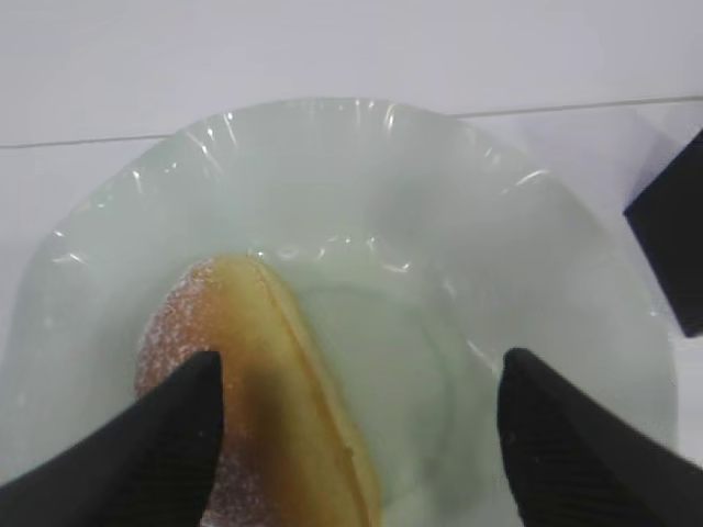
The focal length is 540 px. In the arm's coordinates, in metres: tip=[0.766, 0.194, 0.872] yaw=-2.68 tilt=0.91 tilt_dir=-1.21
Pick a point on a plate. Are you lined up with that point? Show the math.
Plate: at (571, 286)
Where the gripper would land if lowered straight down: (341, 432)
Offset right in the image ≈ 0.091 m
Offset up in the image ≈ 0.061 m
Image right, in the arm's axes = (cos(yaw), sin(yaw)) = (cos(-2.68), sin(-2.68)) = (-0.895, -0.445)
Image up, in the arm's axes = (-sin(yaw), cos(yaw)) = (0.445, -0.895)
Move = offset right * image right + offset up * image up = 0.091 * (-0.895, -0.445) + 0.061 * (0.445, -0.895) = (-0.054, -0.095) m
Target = tip + move = (0.766, 0.194) + (-0.054, -0.095) = (0.712, 0.099) m
Distance to move = sqrt((-0.054)^2 + (-0.095)^2) = 0.109 m
Lined up (within 0.02 m)? 0.109 >= 0.02, so no
